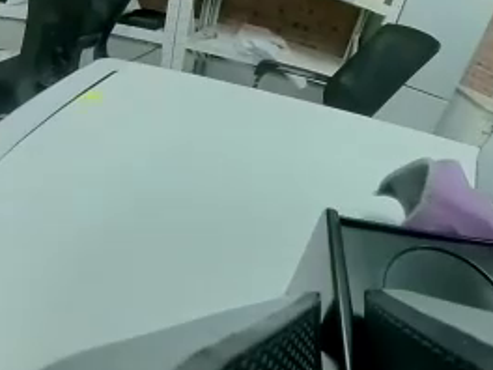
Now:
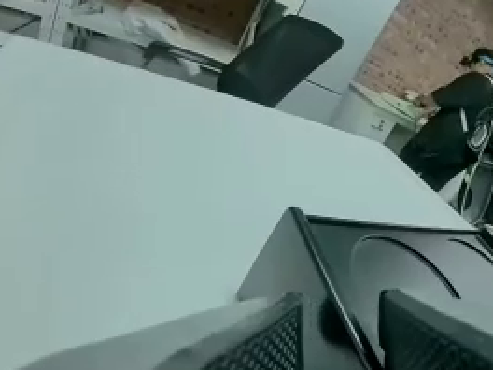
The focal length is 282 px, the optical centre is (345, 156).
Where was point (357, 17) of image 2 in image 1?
[458, 19]
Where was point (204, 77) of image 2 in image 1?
[310, 90]
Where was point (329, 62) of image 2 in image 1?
[428, 67]
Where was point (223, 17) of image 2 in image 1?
[327, 32]
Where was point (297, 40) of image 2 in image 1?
[395, 47]
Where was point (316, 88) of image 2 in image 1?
[420, 94]
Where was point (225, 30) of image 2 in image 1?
[330, 45]
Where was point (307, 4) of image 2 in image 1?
[404, 11]
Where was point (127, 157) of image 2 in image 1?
[216, 163]
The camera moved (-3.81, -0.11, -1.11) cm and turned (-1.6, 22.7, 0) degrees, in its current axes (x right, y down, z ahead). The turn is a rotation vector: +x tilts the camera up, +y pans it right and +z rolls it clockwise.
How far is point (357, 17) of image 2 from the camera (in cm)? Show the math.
Match in image 1: (458, 19)
Lens distortion: too large to triangulate
Depth by eye: about 159.2 cm
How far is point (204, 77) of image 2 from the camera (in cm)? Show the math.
Match in image 1: (310, 90)
Lens distortion: too large to triangulate
Depth by eye: about 132.1 cm
